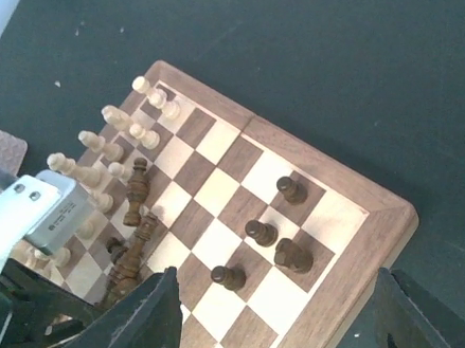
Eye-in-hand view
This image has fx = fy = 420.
fingers -> the board seen at x=258, y=341: lateral, vertical, depth?
A: 8 millimeters left; 150 millimeters up; 109 millimeters forward
B: 8 millimeters left; 150 millimeters down; 109 millimeters forward
B
how far do I still have to push forward to be even with the dark pawn seen at x=293, y=190
A: 161 millimeters
B: 106 millimeters
C: 71 millimeters
A
In which direction and by how much should the end effector translate sideways to align with the dark pawn seen at x=293, y=190?
13 millimeters right
